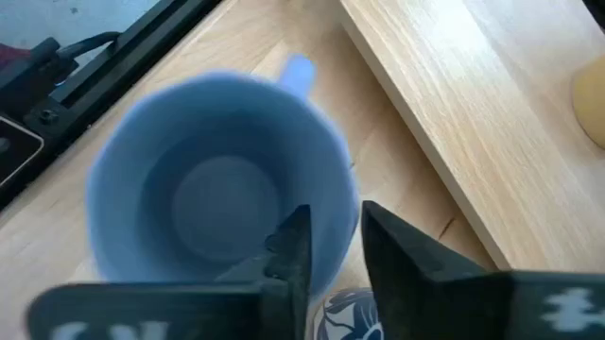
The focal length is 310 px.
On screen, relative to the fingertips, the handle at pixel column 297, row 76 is higher.
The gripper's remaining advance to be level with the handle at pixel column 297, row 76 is 5 in.
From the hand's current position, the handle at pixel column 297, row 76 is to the left.
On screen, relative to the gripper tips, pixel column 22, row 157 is higher.
